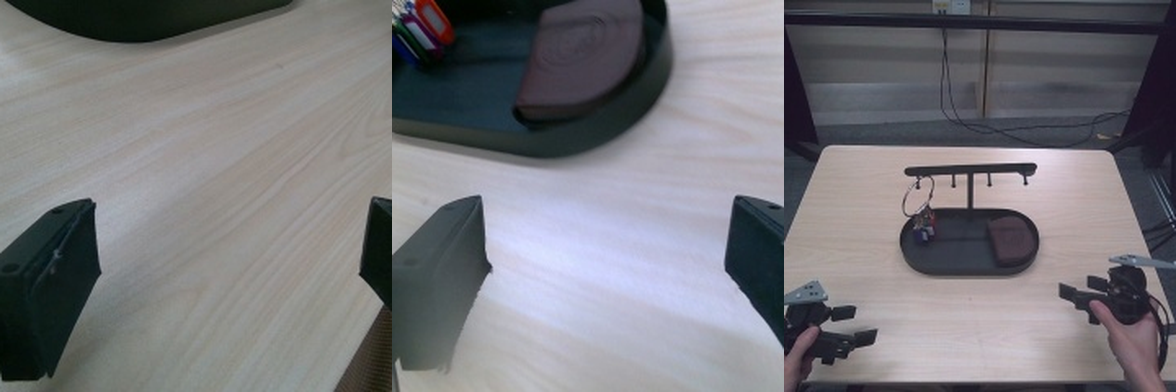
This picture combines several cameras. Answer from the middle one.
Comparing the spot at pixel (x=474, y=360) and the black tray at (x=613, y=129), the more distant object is the black tray at (x=613, y=129).
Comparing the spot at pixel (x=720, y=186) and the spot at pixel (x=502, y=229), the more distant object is the spot at pixel (x=502, y=229).
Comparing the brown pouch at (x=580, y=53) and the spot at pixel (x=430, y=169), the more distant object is the spot at pixel (x=430, y=169).
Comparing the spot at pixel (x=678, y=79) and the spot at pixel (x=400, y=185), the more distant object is the spot at pixel (x=400, y=185).
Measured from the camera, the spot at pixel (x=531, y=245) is 20.9 centimetres away.
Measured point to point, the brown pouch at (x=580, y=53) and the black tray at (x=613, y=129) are 5.8 centimetres apart.
